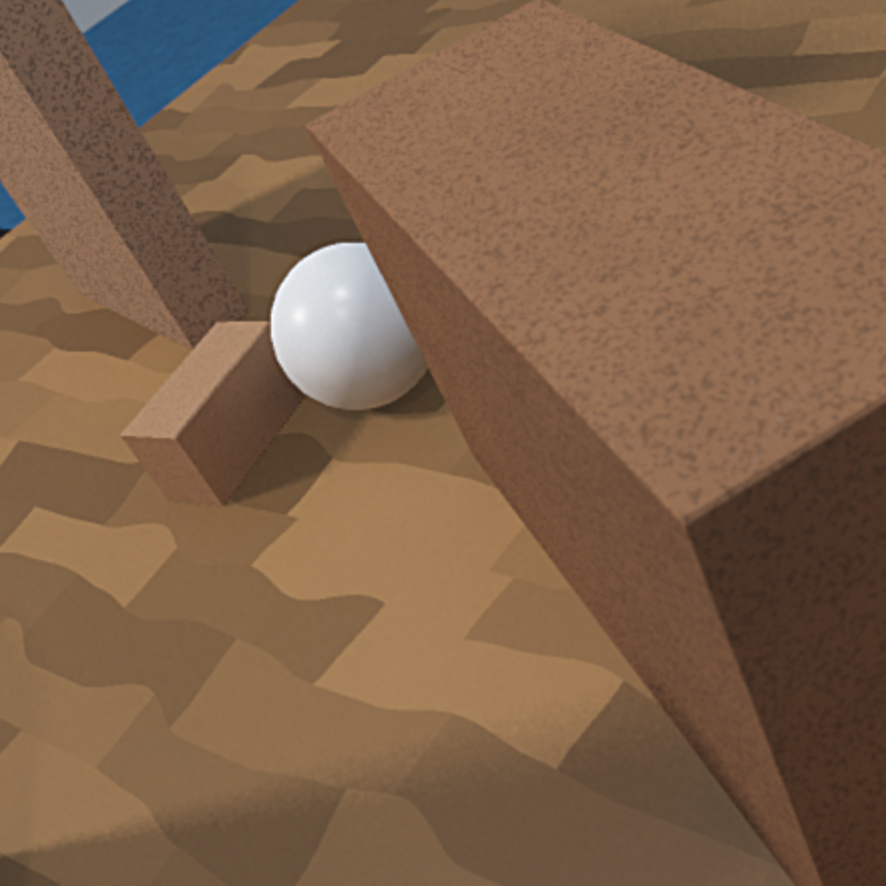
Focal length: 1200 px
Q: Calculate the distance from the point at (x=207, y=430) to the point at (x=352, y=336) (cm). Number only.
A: 7.3
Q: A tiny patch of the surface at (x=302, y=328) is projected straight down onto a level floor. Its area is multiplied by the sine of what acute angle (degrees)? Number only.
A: 39
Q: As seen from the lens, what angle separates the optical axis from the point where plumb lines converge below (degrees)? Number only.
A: 54
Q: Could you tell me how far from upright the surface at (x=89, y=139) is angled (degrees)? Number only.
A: 0
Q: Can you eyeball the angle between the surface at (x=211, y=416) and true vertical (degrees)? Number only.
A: 0
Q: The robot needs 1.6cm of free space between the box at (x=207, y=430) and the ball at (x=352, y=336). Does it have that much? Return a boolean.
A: False
